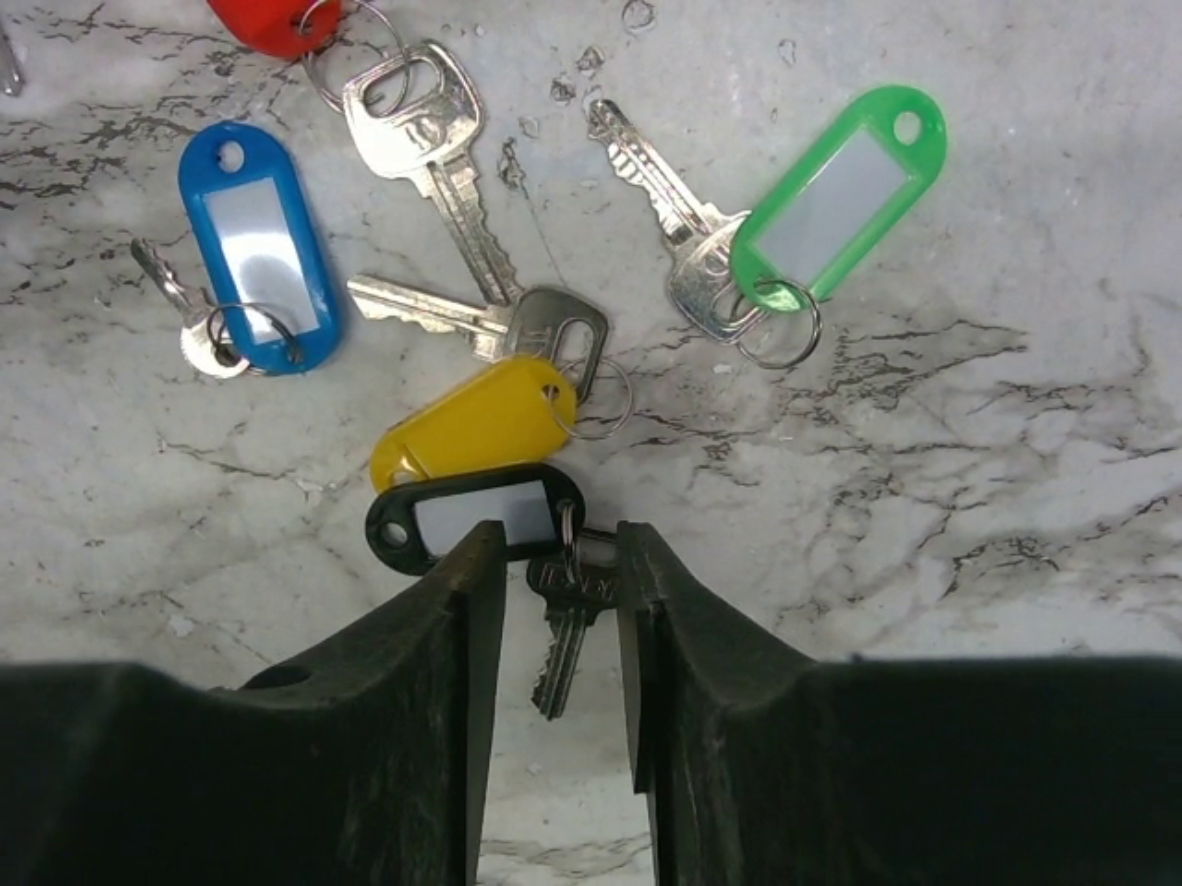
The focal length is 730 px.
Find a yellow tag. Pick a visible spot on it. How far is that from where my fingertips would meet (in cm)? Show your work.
Where the fingertips would meet: pixel (561, 535), depth ≈ 14.9 cm
Yellow tag: pixel (494, 423), depth ≈ 15.2 cm
Forward = object depth - fingertip depth = 15.2 - 14.9 = 0.3 cm
Right of the fingertips ≈ -1.4 cm
Down from the fingertips ≈ -2.3 cm
Total distance = √(forward² + right² + down²) = √(0.3² + (-1.4)² + (-2.3)²) = 2.7 cm
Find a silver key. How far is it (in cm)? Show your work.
Position in the image: (420, 143)
Edges: (389, 59), (499, 305)
Size in the image = √((499 - 389)² + (305 - 59)²) = 269 px
Physical size ≈ 4.9 cm
Depth = focal length × physical size / size in the image = 730 × 4.9 / 269 = 13.3 cm
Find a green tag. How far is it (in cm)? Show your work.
Position in the image: (863, 174)
Edges: (749, 297), (930, 100)
Size in the image = √((930 - 749)² + (297 - 100)²) = 268 px
Physical size ≈ 4.9 cm
Depth = focal length × physical size / size in the image = 730 × 4.9 / 268 = 13.3 cm
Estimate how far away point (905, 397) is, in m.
0.154
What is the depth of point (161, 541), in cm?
16.6
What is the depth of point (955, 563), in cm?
16.5
